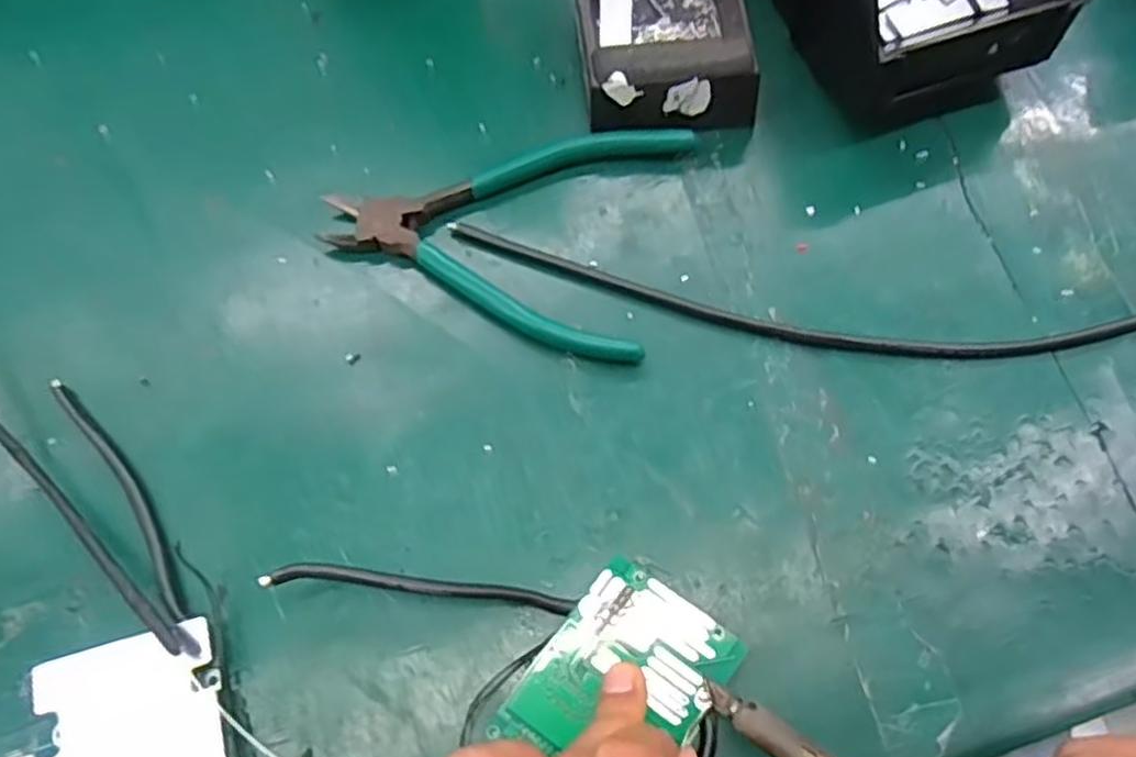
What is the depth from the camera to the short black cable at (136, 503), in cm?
29.3
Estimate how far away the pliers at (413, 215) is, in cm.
33.2
